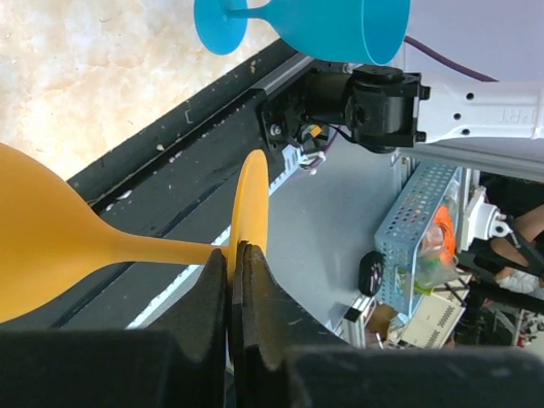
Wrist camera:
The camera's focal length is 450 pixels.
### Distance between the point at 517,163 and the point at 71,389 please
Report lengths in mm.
I get 860 mm.

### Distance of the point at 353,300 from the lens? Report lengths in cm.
The camera is 88.5 cm from the point at 353,300.

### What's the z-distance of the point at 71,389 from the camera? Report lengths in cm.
About 3.1 cm from the camera.

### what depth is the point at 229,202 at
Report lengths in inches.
The depth is 19.4 in.

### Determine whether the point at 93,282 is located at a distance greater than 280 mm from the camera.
Yes

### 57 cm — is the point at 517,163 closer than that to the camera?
No

